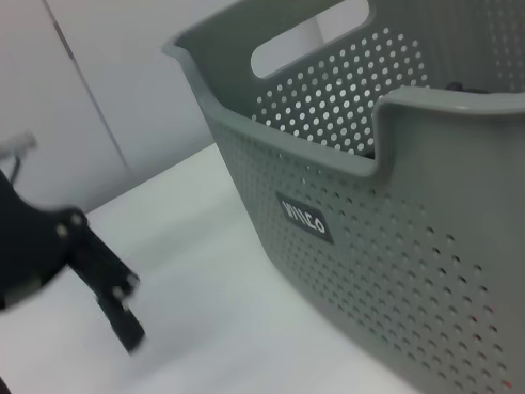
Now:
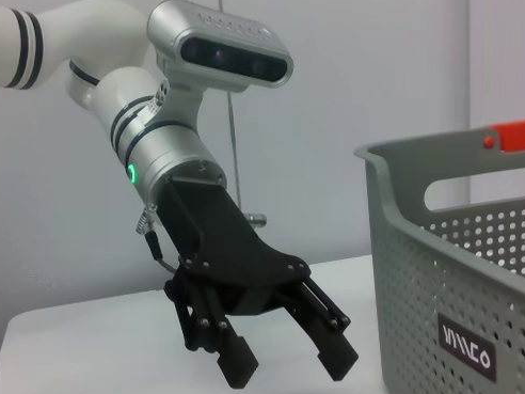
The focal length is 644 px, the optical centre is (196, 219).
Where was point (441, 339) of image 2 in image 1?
[285, 213]
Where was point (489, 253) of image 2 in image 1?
[332, 99]
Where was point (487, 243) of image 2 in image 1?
[327, 91]
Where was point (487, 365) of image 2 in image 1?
[322, 230]
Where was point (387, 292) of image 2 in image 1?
[238, 177]
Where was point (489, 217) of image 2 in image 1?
[320, 64]
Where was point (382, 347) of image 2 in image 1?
[255, 228]
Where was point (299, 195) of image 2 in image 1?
[158, 91]
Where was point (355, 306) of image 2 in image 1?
hidden
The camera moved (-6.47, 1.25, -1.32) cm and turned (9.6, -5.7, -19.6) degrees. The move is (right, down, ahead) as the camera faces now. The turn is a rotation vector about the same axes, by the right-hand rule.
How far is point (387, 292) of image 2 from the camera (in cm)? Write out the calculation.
Same point in image 1: (238, 177)
Lens distortion: small
Corrected for the turn = (238, 177) rotated by (-9.6, 5.7, 19.6) degrees = (296, 311)
Shift in x = 296 - 387 = -91 px
Pixels from centre = 296 - 196 = 100 px
Depth = (focal length * move right - pixels from centre * move ahead) / shift = (644 * (-6.47) - 100 * (-1.32)) / (-91) = (-4166.68 - (-132)) / (-91) = -4034.68 / (-91) = 44.3 cm
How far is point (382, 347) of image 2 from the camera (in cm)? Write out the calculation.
Same point in image 1: (255, 228)
Lens distortion: small
Corrected for the turn = (255, 228) rotated by (-9.6, 5.7, 19.6) degrees = (296, 367)
Shift in x = 296 - 382 = -86 px
Pixels from centre = 296 - 196 = 100 px
Depth = (focal length * move right - pixels from centre * move ahead) / shift = (644 * (-6.47) - 100 * (-1.32)) / (-86) = (-4166.68 - (-132)) / (-86) = -4034.68 / (-86) = 46.9 cm
